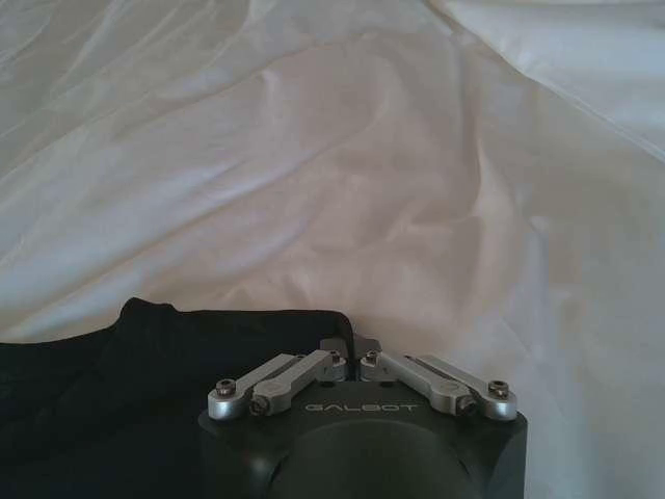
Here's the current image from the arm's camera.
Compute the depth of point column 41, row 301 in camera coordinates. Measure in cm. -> Roughly 28.2 cm.
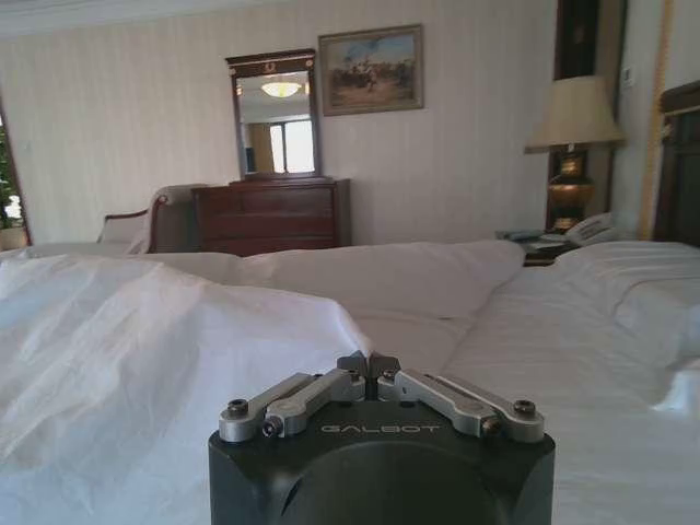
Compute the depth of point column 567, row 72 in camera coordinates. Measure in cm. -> Roughly 289.0 cm.
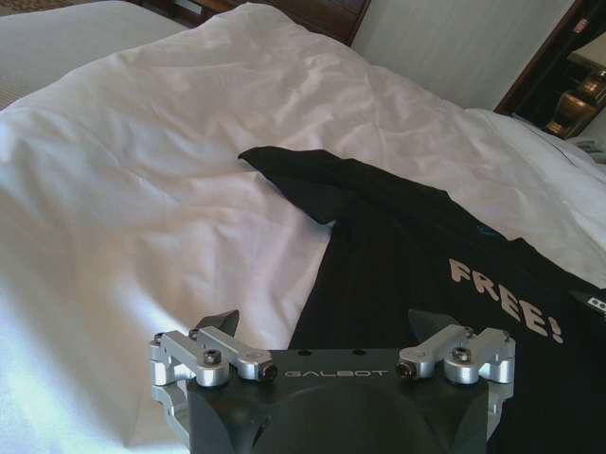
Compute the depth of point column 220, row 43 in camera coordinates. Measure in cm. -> Roughly 77.8 cm.
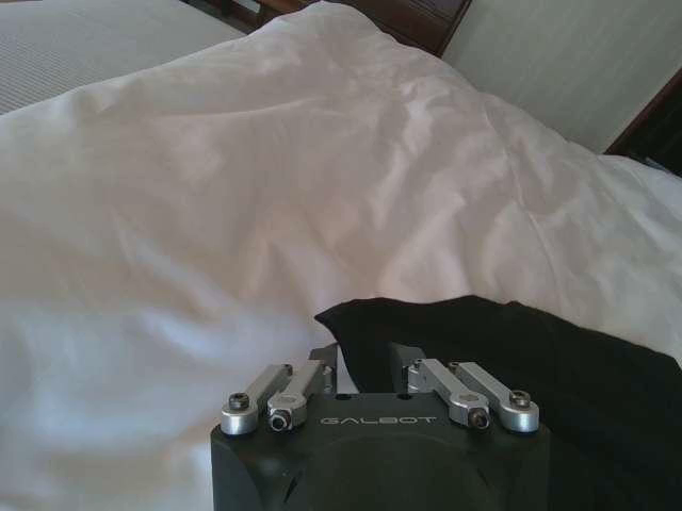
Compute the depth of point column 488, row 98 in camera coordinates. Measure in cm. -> Roughly 119.5 cm.
